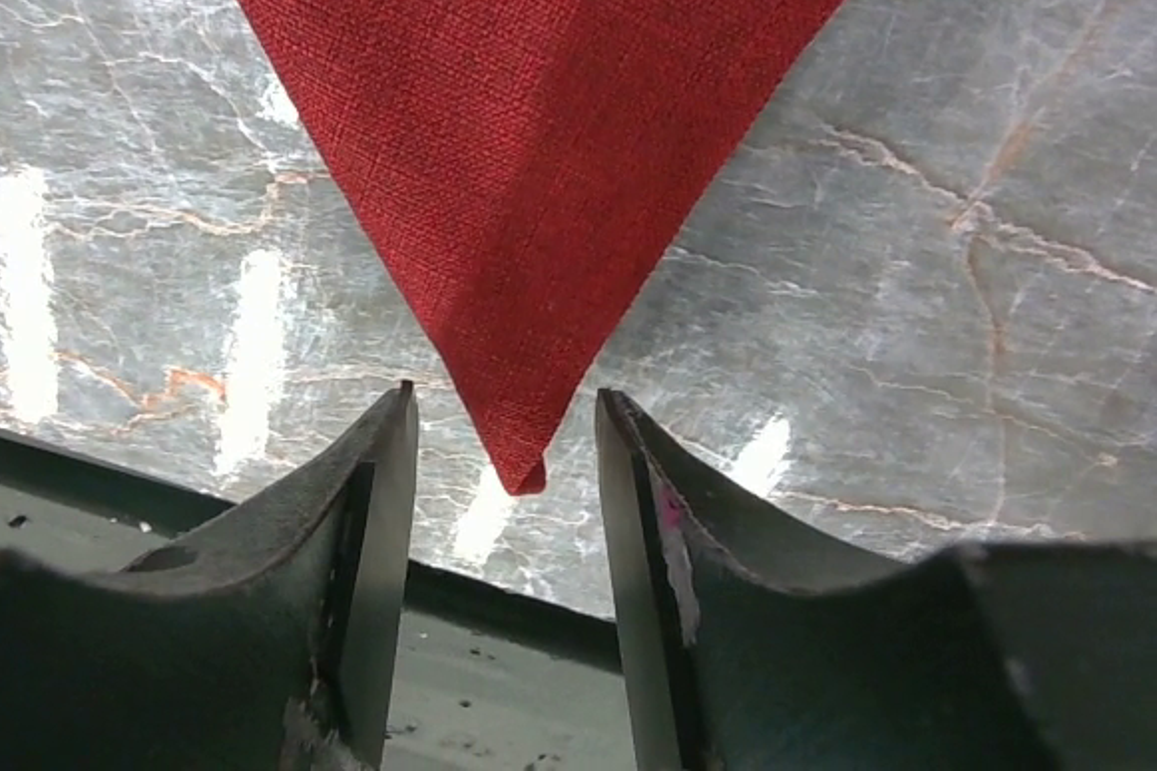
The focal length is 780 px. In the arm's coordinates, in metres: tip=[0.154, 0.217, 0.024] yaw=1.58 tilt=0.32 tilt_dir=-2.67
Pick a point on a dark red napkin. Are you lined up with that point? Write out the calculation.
Dark red napkin: pixel (526, 22)
Going straight down, the gripper lands at: (512, 374)
Gap right in the picture ~ 0.003 m
Gap up in the picture ~ 0.069 m
Picture right, in the arm's axes = (cos(yaw), sin(yaw)) = (cos(1.58), sin(1.58)) = (-0.009, 1.000)
Picture up, in the arm's axes = (-sin(yaw), cos(yaw)) = (-1.000, -0.009)
Move = gap right * picture right + gap up * picture up = 0.003 * (-0.009, 1.000) + 0.069 * (-1.000, -0.009) = (-0.069, 0.002) m
Target = tip + move = (0.154, 0.217) + (-0.069, 0.002) = (0.085, 0.219) m
Distance to move = sqrt((-0.069)**2 + 0.002**2) = 0.069 m
Lined up (within 0.02 m)? 0.069 >= 0.02, so no
